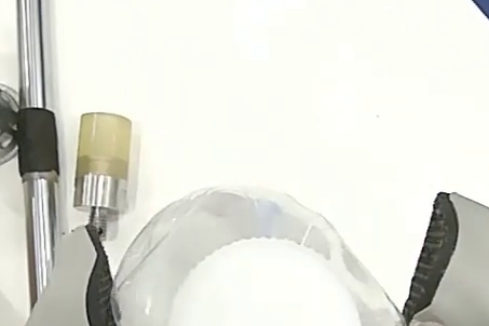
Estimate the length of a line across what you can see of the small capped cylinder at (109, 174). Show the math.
True size ≈ 2.5 cm
Edge pixels: (74, 172), (129, 176)
Size in pixels = √((129 − 74)² + (176 − 172)²) = 55 px
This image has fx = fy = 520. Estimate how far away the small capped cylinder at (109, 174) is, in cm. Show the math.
Distance = focal length × true size ÷ size in pixels = 520 × 2.5 ÷ 55 = 23.6 cm
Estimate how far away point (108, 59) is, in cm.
27.0
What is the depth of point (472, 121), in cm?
26.1
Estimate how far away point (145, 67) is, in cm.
26.9
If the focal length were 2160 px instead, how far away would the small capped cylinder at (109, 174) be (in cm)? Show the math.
Distance = focal length × true size ÷ size in pixels = 2160 × 2.5 ÷ 55 = 98.2 cm
